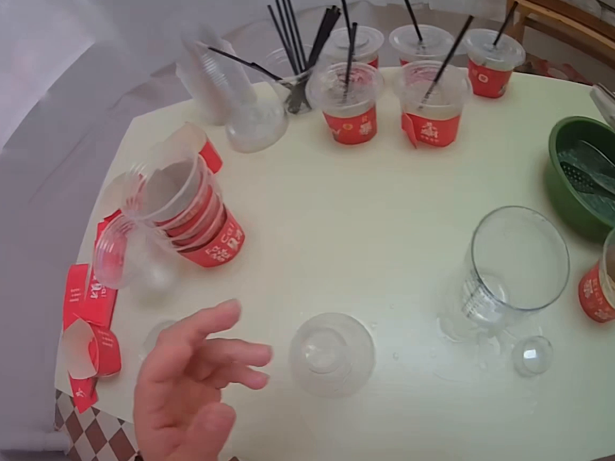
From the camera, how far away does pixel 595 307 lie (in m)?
0.245

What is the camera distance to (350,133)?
1.401 feet

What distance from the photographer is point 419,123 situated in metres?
0.383

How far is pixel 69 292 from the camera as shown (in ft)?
1.578

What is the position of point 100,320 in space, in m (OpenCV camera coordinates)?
(-0.336, 0.134, 0.436)

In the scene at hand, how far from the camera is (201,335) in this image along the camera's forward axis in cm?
15.2

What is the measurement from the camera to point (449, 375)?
29.5 centimetres

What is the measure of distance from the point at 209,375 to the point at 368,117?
0.356 m

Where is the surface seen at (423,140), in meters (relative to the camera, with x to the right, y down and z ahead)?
(0.154, -0.125, 0.414)

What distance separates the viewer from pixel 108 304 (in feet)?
1.457

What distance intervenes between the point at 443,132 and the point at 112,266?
0.476m

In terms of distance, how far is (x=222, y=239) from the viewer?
380 mm

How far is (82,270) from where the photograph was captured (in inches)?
19.36

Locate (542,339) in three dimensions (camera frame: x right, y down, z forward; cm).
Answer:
(24.2, 10.5, 26.0)
